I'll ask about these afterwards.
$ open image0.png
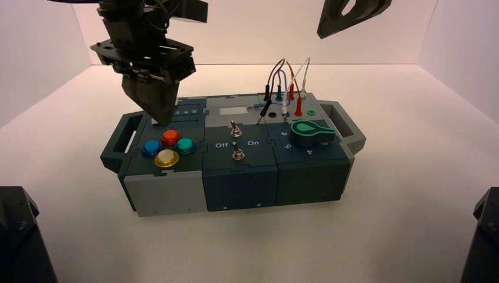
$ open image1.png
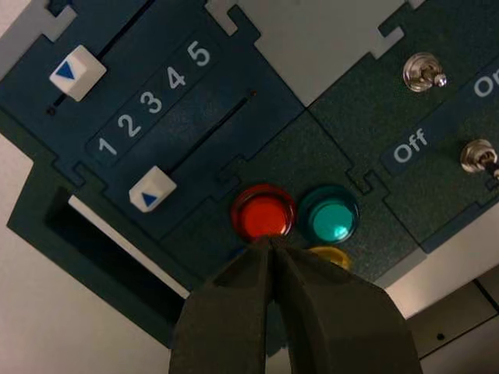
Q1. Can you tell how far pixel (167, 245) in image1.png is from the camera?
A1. 0.174 metres.

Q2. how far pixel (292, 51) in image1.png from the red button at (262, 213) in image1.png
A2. 0.076 metres.

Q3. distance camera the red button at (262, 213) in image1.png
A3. 0.164 metres.

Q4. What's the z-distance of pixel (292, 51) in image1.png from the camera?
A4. 0.148 metres.

